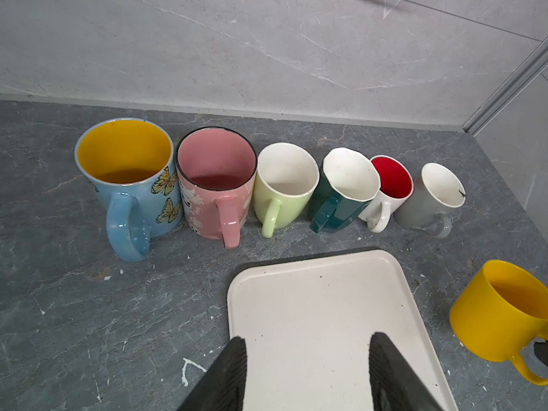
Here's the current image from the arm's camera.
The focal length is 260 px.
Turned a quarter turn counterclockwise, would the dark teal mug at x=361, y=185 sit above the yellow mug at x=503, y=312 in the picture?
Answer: no
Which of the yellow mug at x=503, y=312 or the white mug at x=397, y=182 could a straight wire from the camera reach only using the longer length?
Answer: the white mug
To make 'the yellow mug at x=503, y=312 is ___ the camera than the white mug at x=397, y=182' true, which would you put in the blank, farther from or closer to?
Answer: closer to
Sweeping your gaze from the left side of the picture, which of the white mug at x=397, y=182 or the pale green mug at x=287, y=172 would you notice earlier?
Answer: the pale green mug
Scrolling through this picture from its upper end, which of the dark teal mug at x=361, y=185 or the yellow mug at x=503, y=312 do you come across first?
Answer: the dark teal mug
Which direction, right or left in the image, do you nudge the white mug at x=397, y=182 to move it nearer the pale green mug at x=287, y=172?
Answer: left
